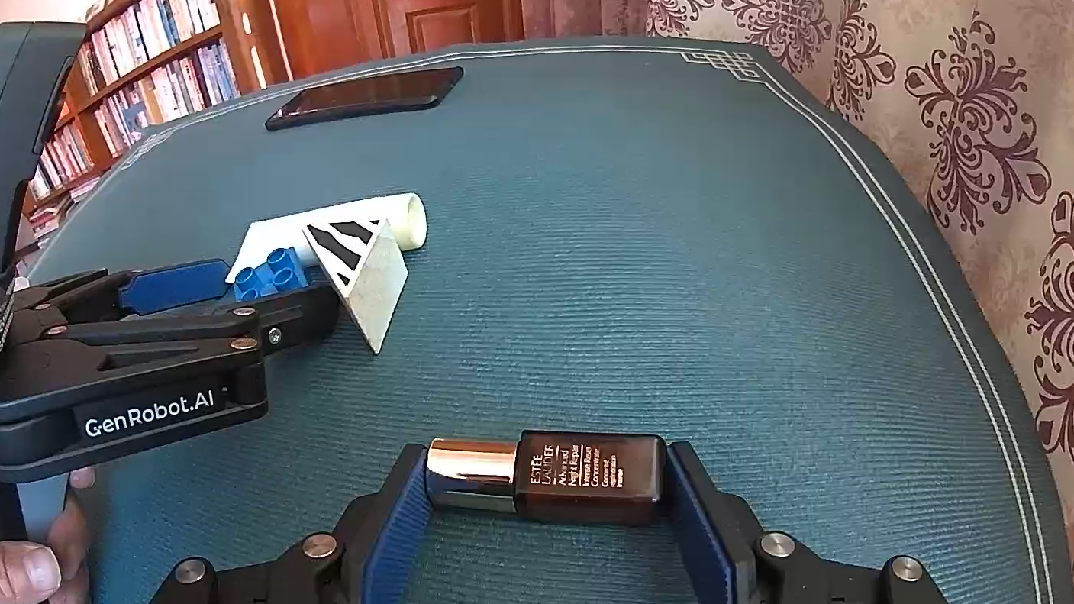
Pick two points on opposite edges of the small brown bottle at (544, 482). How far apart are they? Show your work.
Physical size: about 2.2 cm
Opposite edges: (543, 520), (546, 431)
Size in the image = sqrt((546 - 543)^2 + (520 - 431)^2) = 89 px
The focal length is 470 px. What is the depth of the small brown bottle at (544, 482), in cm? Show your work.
Distance from the camera = focal length * physical size / size in the image = 470 * 2.2 / 89 = 11.6 cm
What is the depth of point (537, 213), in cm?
20.4
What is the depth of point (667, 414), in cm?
13.5
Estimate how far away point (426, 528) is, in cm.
11.7
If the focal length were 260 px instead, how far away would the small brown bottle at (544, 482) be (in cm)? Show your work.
Distance from the camera = focal length * physical size / size in the image = 260 * 2.2 / 89 = 6.4 cm
